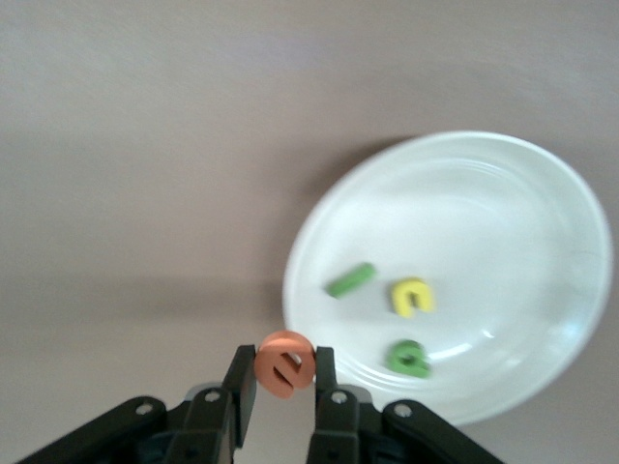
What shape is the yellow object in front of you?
A curved arch
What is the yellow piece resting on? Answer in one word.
Plate
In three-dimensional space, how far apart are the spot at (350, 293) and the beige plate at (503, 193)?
~11.2 centimeters
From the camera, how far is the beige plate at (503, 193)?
~22.6 centimeters
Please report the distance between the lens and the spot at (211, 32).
~20.1 centimeters
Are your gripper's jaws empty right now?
No, they are holding an orange object.
